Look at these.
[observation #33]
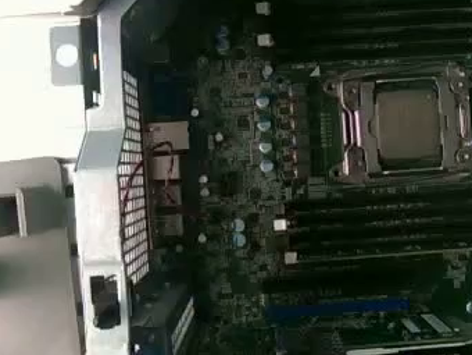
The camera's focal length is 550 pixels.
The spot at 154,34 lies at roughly 29.9 centimeters from the camera.
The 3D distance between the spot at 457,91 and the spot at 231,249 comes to 17.8 centimeters.
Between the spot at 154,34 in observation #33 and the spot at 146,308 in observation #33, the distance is 14.3 centimeters.
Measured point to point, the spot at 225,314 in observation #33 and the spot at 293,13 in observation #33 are 19.9 centimeters apart.
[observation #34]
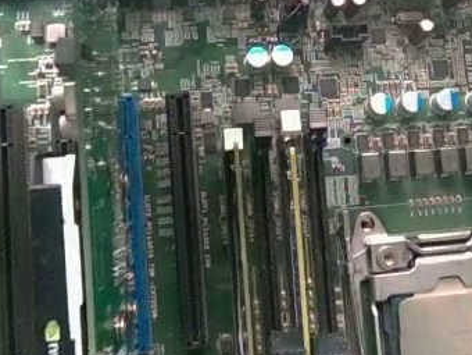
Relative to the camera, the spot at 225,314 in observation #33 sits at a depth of 36.0 centimeters.
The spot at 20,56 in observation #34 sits 20.7 centimeters from the camera.
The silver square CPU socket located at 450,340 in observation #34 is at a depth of 20.2 centimeters.
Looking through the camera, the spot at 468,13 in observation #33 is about 34.3 centimeters away.
